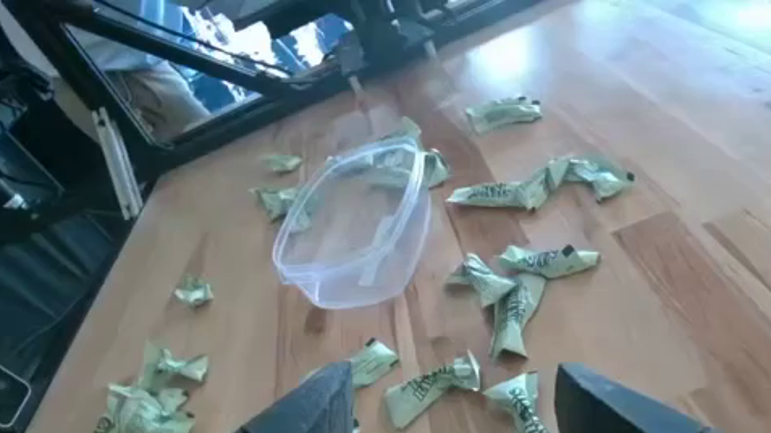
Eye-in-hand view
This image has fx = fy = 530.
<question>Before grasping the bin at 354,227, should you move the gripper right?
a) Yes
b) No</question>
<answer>b)</answer>
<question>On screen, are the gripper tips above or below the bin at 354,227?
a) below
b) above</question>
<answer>a)</answer>
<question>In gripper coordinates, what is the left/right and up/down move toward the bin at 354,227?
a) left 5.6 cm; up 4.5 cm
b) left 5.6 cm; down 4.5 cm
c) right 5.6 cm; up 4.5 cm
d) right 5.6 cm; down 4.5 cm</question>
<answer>b)</answer>
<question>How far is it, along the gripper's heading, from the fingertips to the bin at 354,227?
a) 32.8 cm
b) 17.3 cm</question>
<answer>a)</answer>
